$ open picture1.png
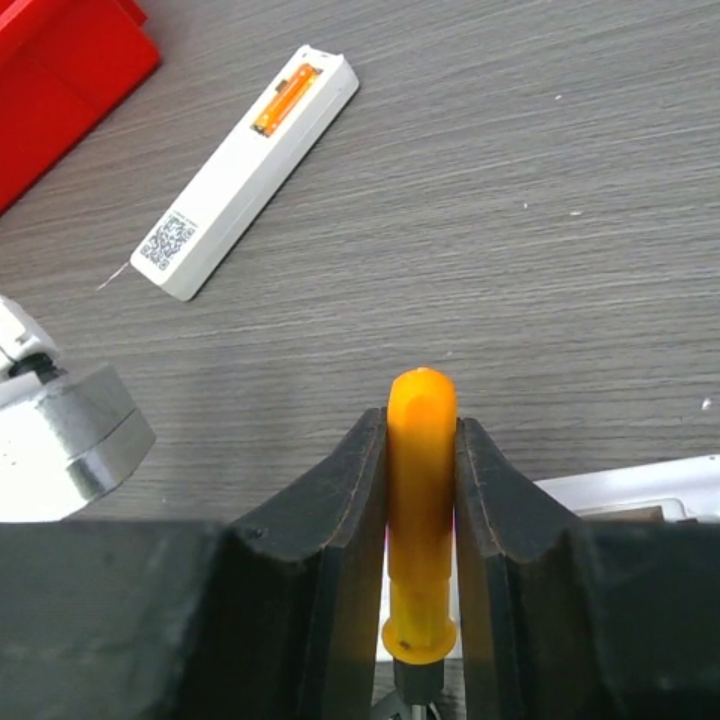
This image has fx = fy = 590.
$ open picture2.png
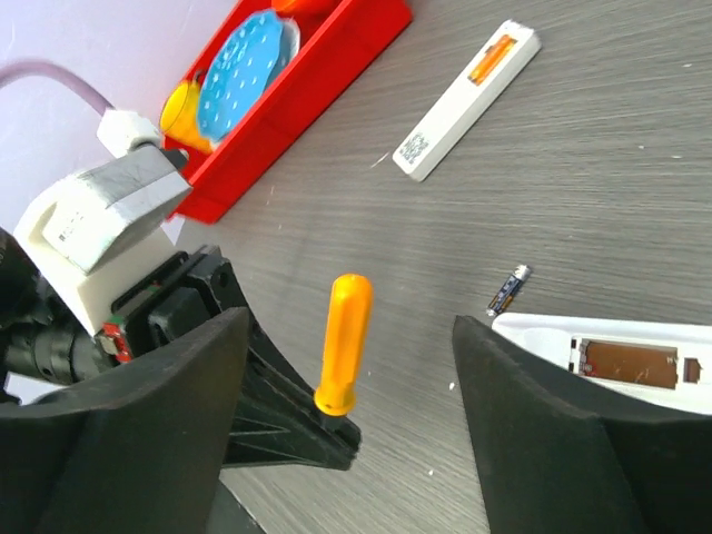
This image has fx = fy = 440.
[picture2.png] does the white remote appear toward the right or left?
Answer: right
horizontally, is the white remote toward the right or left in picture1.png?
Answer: left
